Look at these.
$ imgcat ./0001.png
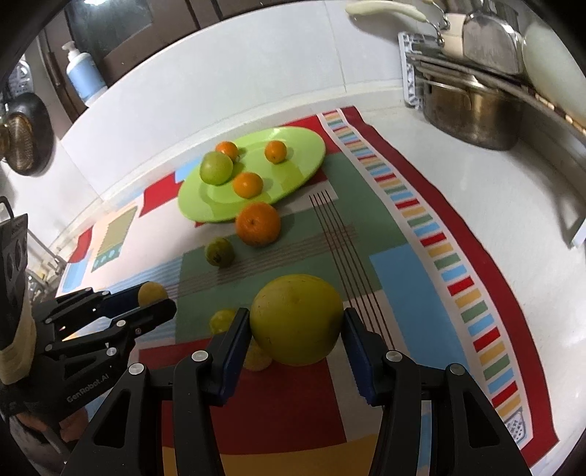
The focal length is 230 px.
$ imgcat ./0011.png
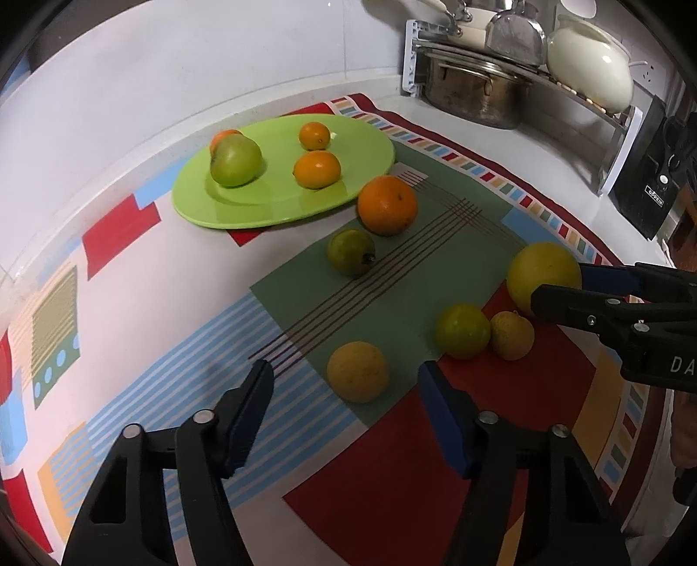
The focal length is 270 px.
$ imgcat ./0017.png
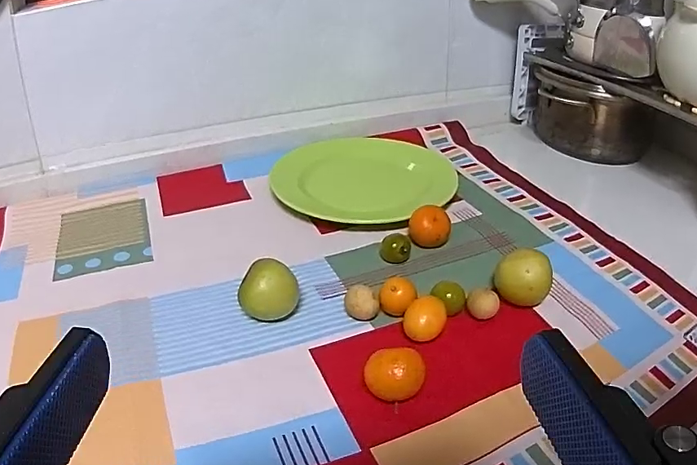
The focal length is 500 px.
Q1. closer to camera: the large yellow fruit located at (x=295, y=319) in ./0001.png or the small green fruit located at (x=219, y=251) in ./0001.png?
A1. the large yellow fruit

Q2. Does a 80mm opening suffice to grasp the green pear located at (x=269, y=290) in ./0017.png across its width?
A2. yep

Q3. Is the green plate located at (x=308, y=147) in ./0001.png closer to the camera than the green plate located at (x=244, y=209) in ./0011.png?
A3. nope

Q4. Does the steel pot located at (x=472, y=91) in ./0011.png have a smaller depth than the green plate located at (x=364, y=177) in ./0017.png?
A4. yep

